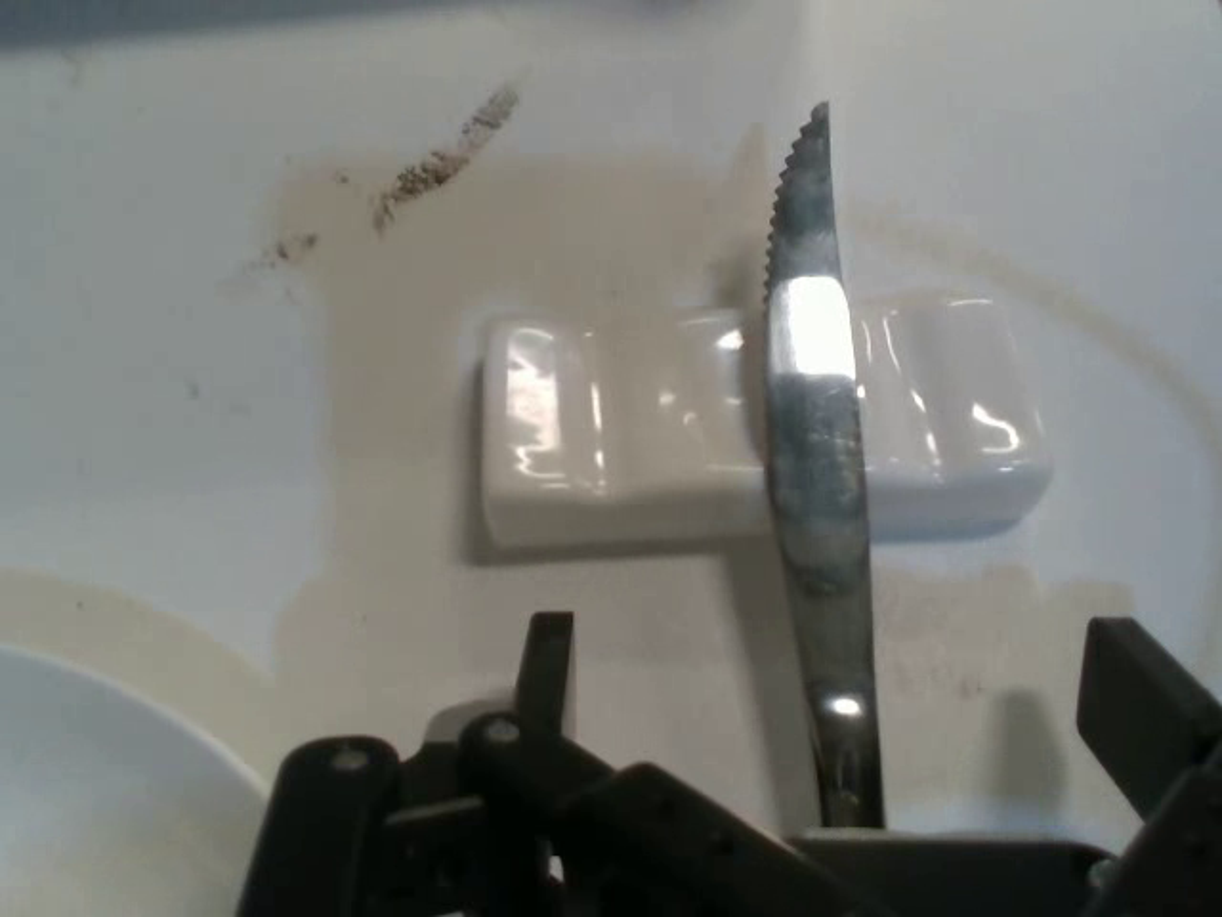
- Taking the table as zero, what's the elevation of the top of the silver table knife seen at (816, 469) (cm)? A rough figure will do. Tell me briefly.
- Its top is 3 cm up.
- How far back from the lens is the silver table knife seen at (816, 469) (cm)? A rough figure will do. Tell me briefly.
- Looks like 20 cm.
